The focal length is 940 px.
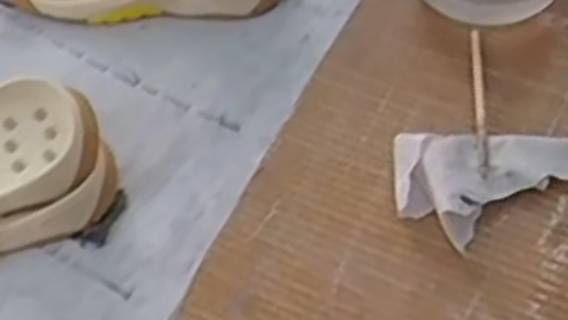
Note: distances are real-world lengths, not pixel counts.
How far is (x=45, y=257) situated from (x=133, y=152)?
0.294 feet

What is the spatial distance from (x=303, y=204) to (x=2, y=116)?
0.633 feet

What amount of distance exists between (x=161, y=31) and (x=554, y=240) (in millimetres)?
316

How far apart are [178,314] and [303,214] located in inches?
3.67

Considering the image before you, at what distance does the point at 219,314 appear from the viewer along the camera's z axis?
51.7 cm

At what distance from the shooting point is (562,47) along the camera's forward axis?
0.616 metres

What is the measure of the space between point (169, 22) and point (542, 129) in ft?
0.911

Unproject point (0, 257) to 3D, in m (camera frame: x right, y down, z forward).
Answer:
(-0.174, 0.059, 0.578)

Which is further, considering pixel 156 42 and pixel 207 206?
pixel 156 42

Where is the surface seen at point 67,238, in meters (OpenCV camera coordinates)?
(-0.135, 0.049, 0.585)

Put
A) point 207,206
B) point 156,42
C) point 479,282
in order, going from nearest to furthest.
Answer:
point 479,282
point 207,206
point 156,42

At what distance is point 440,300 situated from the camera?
51.8 centimetres

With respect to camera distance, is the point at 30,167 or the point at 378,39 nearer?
the point at 30,167

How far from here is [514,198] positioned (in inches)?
21.50

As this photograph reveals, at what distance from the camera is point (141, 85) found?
0.656m

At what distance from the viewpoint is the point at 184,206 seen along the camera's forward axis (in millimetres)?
594

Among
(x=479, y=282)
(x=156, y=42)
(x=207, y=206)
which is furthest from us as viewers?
(x=156, y=42)

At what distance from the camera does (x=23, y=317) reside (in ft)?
1.818

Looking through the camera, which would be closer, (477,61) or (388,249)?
(388,249)

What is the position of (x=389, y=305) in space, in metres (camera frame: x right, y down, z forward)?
(0.057, 0.078, 0.518)

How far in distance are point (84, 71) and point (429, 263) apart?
0.943 ft

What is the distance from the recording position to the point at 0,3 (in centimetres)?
70.2

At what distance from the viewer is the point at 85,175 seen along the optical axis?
1.858 ft
